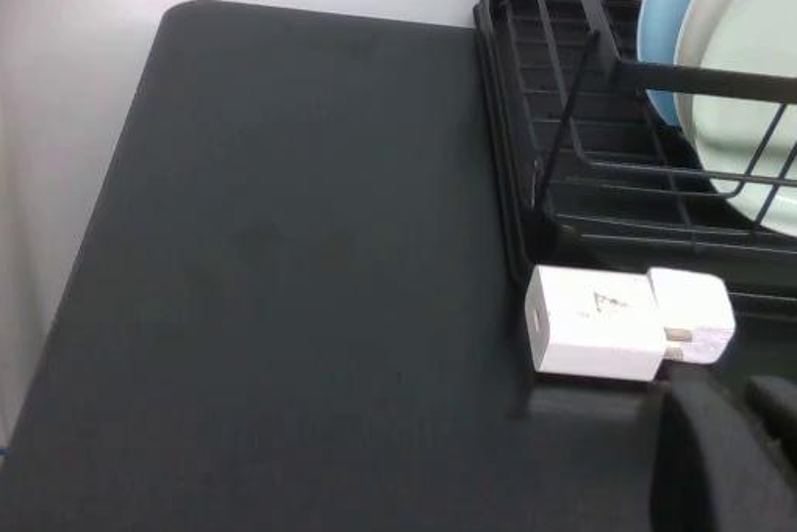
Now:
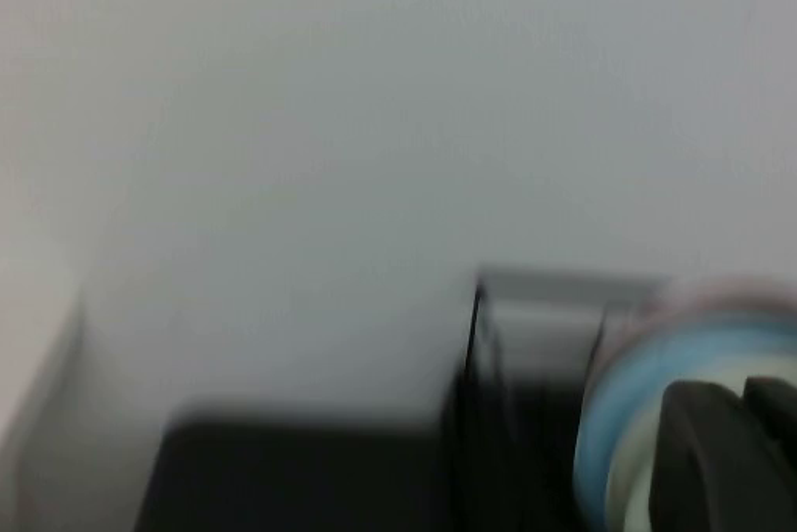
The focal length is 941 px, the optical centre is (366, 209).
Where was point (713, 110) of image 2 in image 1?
out of view
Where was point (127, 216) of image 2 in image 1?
out of view
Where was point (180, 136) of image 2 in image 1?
out of view
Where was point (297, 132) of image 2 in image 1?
out of view
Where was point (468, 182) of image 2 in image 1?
out of view
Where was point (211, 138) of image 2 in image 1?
out of view
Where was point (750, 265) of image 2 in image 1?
out of view
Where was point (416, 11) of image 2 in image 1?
out of view
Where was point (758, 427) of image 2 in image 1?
on the gripper
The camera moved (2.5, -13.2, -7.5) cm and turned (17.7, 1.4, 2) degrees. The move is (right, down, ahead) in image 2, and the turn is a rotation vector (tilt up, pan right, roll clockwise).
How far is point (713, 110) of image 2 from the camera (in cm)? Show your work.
Match in image 1: out of view, so can't triangulate
Depth ≈ 64.2 cm
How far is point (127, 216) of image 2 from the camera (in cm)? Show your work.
Match in image 1: out of view, so can't triangulate
Depth ≈ 66.7 cm
